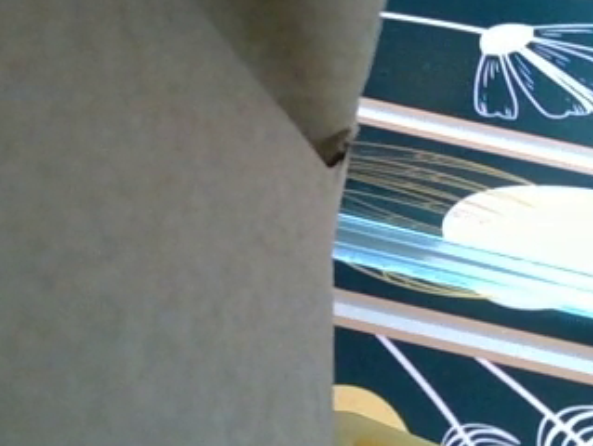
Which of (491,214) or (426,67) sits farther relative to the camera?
(491,214)

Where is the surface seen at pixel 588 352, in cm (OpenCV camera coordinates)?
(33.1, 14.6, 84.4)

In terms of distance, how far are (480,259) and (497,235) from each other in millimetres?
52

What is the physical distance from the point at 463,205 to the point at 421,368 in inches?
7.77

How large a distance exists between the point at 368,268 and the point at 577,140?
1.074 ft

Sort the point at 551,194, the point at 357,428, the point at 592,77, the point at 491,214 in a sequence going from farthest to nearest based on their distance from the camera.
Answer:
1. the point at 491,214
2. the point at 551,194
3. the point at 592,77
4. the point at 357,428

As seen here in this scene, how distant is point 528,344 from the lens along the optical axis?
2.776 feet

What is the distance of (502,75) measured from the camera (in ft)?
1.805

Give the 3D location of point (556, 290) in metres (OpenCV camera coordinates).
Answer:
(0.299, 0.077, 0.851)

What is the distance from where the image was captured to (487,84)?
0.567 meters

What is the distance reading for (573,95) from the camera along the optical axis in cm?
55.5

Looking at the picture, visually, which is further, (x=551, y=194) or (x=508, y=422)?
(x=508, y=422)

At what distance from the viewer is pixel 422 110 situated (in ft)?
2.035

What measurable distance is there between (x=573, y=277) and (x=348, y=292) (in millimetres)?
258

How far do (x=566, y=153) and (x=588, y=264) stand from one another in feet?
0.790

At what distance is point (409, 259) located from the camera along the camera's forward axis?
33.88 inches

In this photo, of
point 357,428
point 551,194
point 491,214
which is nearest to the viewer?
point 357,428

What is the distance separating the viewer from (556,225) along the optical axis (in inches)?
29.80

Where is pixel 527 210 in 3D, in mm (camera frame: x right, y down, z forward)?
(232, -13, 742)

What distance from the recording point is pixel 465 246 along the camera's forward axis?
855 millimetres

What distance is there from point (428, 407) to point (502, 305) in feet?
0.488

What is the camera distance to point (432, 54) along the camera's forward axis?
1.796ft
